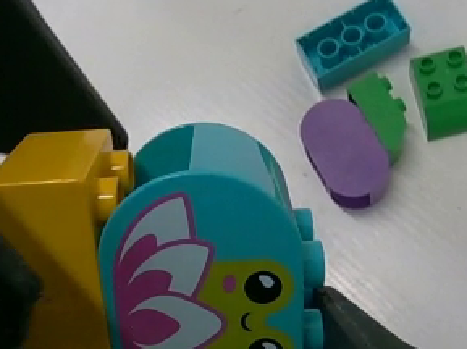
1. In a y-up frame laid over the photo, is the y component of the offset vector from the green lego seen at (440,76) toward the purple lego seen at (348,154) negative or positive?
Negative.
2. In a photo editor, should I drag the purple lego seen at (348,154) left or right to bring it horizontally closer to the green lego seen at (440,76)?
Right.
3. Does nudging the green lego seen at (440,76) on its right side, as the camera sees it, move it farther or closer, relative to the purple lego seen at (348,154)?
Closer.
